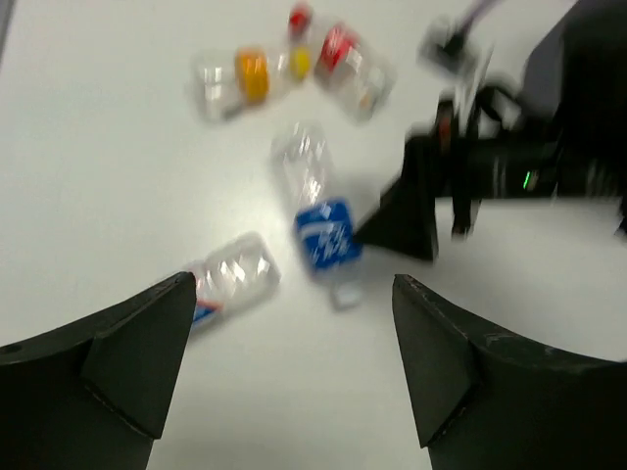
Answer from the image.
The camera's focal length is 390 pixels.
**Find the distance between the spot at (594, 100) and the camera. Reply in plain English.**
The spot at (594, 100) sits 21.9 centimetres from the camera.

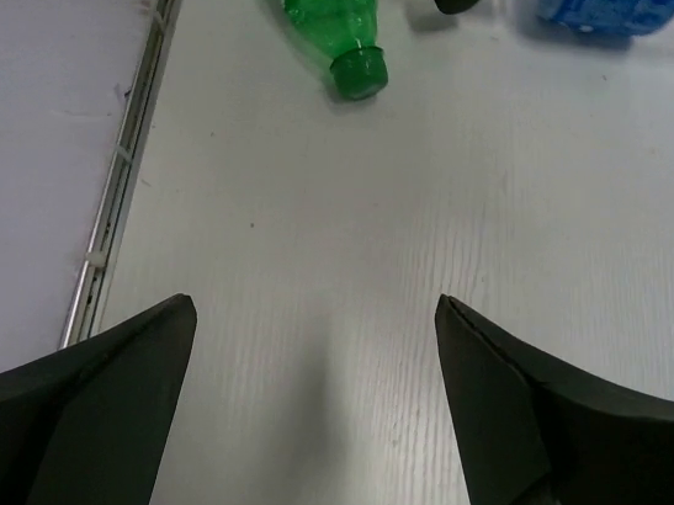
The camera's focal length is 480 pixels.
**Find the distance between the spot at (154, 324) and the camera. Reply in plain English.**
The spot at (154, 324) sits 11.9 centimetres from the camera.

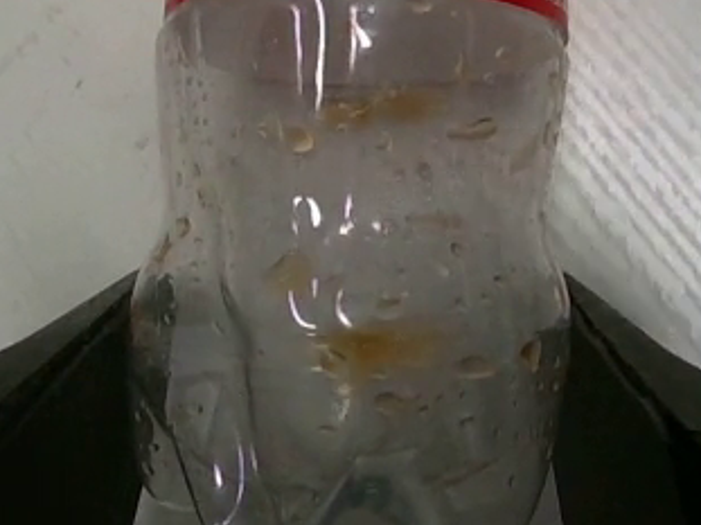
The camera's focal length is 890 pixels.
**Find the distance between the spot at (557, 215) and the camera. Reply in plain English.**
The spot at (557, 215) sits 14.8 centimetres from the camera.

